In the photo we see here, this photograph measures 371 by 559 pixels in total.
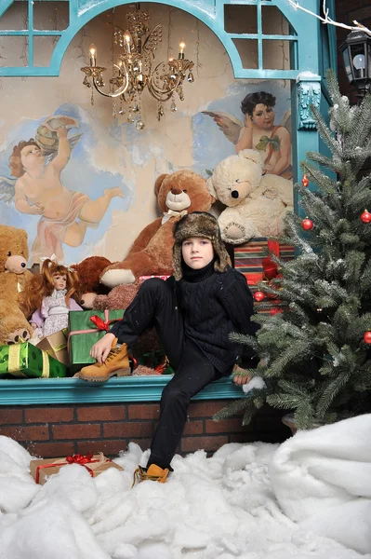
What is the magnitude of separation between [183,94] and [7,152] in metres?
1.59

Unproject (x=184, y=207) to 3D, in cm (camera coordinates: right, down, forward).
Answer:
(-1, -59, 619)

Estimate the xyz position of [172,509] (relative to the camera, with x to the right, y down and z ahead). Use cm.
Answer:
(-6, 102, 336)

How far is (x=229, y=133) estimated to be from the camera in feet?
21.2

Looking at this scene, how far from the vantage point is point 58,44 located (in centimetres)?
441

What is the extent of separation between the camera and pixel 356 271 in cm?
367

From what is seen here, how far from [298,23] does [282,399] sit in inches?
89.4

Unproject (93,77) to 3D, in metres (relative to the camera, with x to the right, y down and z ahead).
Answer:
(-0.72, -1.58, 5.90)

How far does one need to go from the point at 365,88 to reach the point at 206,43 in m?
2.66

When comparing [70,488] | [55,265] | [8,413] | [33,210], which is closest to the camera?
[70,488]

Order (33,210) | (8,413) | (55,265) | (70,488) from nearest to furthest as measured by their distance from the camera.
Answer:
(70,488)
(8,413)
(55,265)
(33,210)

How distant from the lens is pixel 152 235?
6297 millimetres

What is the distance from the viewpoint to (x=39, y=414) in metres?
4.14

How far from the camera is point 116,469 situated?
3689 millimetres

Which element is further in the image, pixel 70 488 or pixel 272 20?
pixel 272 20

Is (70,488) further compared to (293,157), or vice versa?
(293,157)

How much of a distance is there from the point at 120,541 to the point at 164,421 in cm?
86

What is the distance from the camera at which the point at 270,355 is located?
12.5 feet

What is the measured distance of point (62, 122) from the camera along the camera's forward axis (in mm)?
6461

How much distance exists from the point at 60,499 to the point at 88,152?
3.97m

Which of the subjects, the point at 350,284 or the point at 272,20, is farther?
the point at 272,20

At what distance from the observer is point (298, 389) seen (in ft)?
12.2

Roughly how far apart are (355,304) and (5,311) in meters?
2.52
